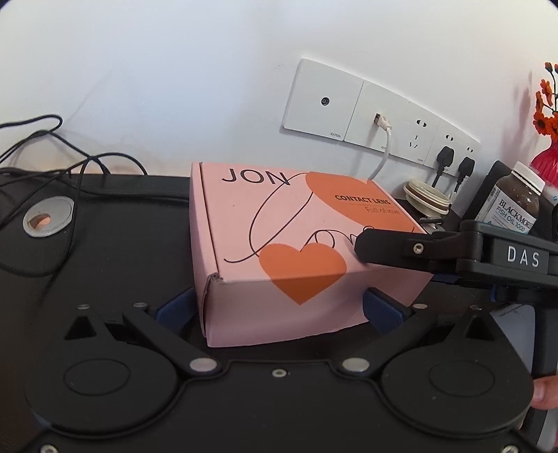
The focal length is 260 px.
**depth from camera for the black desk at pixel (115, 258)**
around 16.9 centimetres

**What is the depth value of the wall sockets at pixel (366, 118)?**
around 31.7 centimetres

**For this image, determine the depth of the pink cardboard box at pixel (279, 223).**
around 15.3 centimetres

